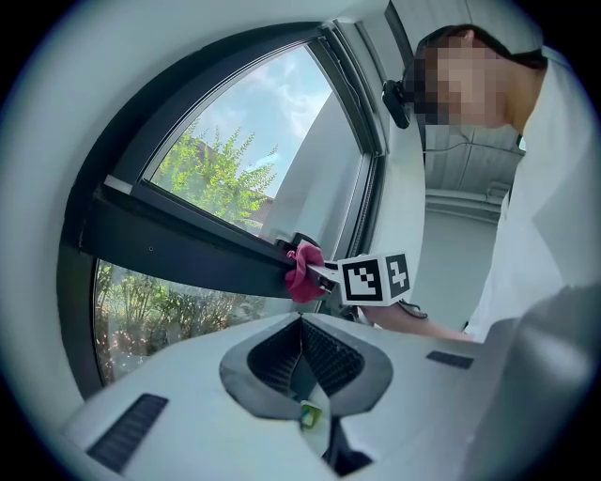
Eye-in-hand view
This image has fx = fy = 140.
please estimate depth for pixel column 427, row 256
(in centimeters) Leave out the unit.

153.9

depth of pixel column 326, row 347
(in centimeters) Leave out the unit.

7.5

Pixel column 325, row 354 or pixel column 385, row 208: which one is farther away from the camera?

pixel column 385, row 208

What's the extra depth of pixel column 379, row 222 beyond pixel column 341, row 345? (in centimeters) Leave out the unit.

56.7

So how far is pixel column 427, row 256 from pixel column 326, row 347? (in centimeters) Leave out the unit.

228.5

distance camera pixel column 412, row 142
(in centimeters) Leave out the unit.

63.1

